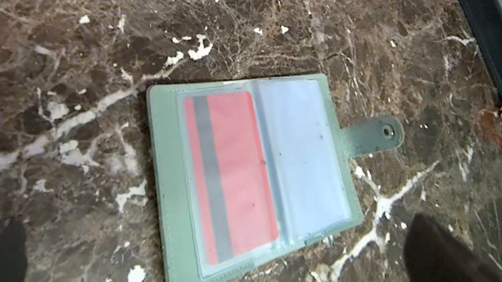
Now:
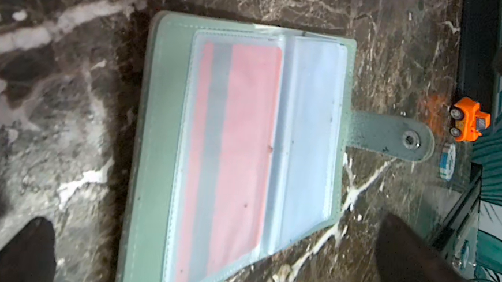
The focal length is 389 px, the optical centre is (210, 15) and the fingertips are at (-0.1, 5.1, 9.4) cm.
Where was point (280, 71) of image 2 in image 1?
[253, 106]
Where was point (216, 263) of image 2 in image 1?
[240, 248]
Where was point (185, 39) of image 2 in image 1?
[170, 98]
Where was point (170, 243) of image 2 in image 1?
[196, 229]
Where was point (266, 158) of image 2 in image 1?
[262, 168]
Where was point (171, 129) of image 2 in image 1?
[175, 154]
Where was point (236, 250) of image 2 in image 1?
[257, 239]
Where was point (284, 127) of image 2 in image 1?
[271, 144]
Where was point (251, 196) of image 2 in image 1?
[257, 197]
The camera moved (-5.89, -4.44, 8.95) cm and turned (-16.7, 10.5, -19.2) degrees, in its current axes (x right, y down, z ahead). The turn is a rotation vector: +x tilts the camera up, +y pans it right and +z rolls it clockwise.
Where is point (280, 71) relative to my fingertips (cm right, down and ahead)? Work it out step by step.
In image 1: (253, 106)
Lens distortion: small
Corrected for the turn = (253, 106) rotated by (16.7, -10.5, 19.2) degrees = (169, -10)
Disparity in x = 169 - 280 = -111 px
Pixels from centre = 169 - 210 = -41 px
Depth = (focal length · move right - pixels from centre · move ahead) / disparity = (389 · (-5.89) - (-41) · 8.95) / (-111) = (-2291.21 - (-366.95)) / (-111) = -1924.26 / (-111) = 17.3 cm
Right of the camera ≈ 3.1 cm
Down from the camera ≈ 2.3 cm
From the fingertips = (right, down, depth) - fingertips = (3.1, 2.3, 17.3) - (-0.1, 5.1, 9.4) = (3.2, -2.8, 7.9) cm
Would the fingertips close on that exact spot? no
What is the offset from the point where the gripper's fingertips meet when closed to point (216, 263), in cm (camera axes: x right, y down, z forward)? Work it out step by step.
In image 1: (240, 248)
Lens distortion: small
Corrected for the turn = (240, 248) rotated by (16.7, -10.5, 19.2) degrees = (117, 104)
Disparity in y = 104 - 263 = -159 px
Pixels from centre = 104 - 15 = 89 px
Depth = (focal length · move down - pixels from centre · move ahead) / disparity = (389 · (-4.44) - 89 · 8.95) / (-159) = (-1727.16 - 796.55) / (-159) = -2523.71 / (-159) = 15.9 cm
Right of the camera ≈ 0.2 cm
Down from the camera ≈ 9.5 cm
From the fingertips = (right, down, depth) - fingertips = (0.2, 9.5, 15.9) - (-0.1, 5.1, 9.4) = (0.3, 4.4, 6.5) cm
Would the fingertips close on that exact spot? no
